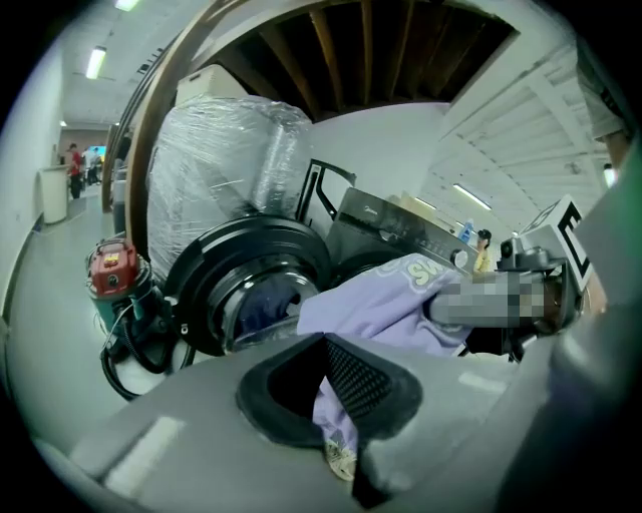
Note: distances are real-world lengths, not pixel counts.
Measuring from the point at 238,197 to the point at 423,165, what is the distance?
180.5cm

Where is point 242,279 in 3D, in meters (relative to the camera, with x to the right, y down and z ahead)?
(-0.161, 0.041, 0.280)

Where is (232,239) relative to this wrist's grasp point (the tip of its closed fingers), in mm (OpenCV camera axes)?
(-177, -88, 146)

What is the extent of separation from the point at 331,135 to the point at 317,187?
0.809 m

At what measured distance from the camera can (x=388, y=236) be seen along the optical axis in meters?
0.485

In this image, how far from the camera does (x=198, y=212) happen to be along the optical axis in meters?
0.405

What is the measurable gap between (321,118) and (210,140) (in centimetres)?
151.0

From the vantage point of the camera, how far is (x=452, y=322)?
90 millimetres

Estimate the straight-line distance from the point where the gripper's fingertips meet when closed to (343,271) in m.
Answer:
0.463

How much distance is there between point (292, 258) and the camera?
35.9 centimetres

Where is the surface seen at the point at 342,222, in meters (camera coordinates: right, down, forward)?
(0.071, -0.128, 0.524)

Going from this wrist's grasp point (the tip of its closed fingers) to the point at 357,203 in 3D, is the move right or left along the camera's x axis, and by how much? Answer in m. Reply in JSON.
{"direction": "right", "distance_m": 0.112}

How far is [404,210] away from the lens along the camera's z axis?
0.453 meters

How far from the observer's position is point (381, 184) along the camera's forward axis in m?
1.419

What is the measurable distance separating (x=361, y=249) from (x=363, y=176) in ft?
4.083

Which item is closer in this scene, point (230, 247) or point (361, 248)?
point (230, 247)

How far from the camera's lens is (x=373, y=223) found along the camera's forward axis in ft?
1.611

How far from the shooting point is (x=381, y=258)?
51.1cm

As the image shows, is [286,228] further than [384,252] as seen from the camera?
No

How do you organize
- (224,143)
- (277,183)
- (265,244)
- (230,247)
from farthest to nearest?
1. (277,183)
2. (224,143)
3. (265,244)
4. (230,247)

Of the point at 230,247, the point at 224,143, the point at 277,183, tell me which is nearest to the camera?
the point at 230,247

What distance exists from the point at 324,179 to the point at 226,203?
87.1 cm

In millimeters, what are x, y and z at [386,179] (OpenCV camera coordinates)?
(665, -823, 1395)

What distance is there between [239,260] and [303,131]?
550 millimetres

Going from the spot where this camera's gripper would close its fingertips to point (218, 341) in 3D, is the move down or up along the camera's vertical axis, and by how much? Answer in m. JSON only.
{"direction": "down", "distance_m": 0.162}

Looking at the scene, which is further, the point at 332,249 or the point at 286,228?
the point at 332,249

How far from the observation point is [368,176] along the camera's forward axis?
4.624 ft
